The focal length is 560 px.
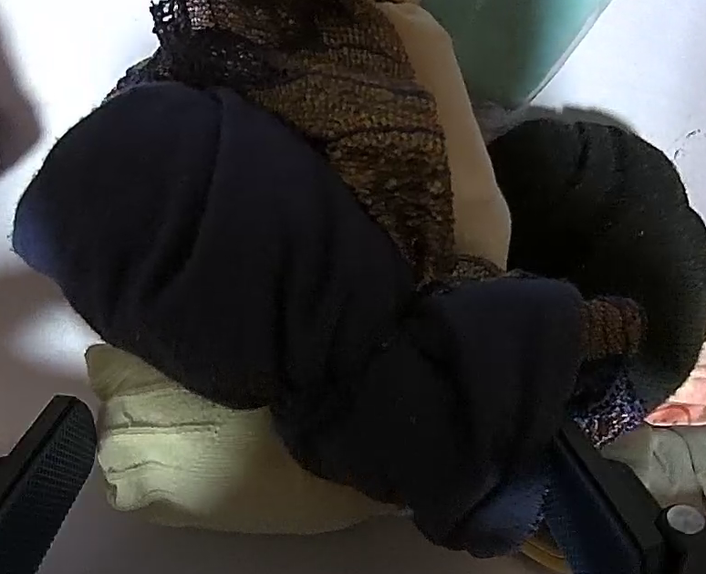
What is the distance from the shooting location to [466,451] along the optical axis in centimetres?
8.9

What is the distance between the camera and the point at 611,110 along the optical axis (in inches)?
6.39

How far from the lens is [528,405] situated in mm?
92

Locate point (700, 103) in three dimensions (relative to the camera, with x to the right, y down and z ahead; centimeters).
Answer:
(13.5, -6.6, 17.7)

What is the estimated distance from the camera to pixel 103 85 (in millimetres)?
114

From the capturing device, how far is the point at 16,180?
113 millimetres

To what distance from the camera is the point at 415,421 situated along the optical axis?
0.291 ft

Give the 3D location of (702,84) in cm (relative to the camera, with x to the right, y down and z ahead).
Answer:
(13.7, -7.3, 17.6)

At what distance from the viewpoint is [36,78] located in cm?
10.7

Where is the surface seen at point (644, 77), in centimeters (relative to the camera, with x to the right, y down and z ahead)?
(10.2, -6.9, 16.4)

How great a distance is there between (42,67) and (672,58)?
7.89 inches

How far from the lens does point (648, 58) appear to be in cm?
16.3

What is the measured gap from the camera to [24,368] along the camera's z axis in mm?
128

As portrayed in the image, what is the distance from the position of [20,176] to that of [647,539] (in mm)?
143
